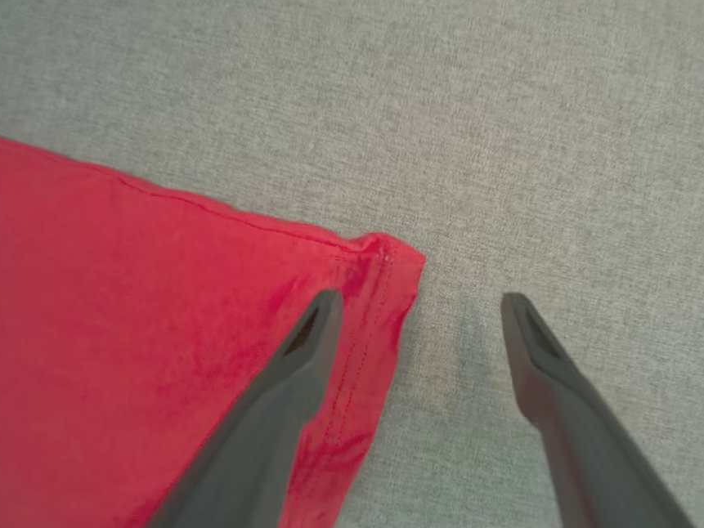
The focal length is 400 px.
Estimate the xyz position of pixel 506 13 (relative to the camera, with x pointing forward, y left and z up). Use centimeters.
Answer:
(16.9, -6.8, 11.1)

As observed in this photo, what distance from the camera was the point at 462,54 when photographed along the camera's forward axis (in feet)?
0.55

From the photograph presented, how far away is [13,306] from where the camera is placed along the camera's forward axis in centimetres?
17.4

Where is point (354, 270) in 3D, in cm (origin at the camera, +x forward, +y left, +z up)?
(15.1, -0.1, -0.2)

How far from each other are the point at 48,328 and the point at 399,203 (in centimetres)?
14.7

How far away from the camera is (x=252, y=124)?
172 mm

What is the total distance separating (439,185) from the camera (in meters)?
0.16

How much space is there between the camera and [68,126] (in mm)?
179

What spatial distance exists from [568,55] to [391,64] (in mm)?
78

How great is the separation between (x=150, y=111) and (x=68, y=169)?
0.132 ft

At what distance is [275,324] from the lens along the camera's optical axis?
0.15m

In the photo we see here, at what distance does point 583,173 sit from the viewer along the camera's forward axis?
0.16 metres

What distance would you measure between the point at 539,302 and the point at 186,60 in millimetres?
178

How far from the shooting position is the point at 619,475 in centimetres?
5.8

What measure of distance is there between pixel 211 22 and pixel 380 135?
0.09 m

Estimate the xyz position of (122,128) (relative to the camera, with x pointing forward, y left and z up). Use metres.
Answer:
(0.176, 0.094, 0.056)

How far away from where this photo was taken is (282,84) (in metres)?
0.17

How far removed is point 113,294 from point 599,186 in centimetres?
20.2
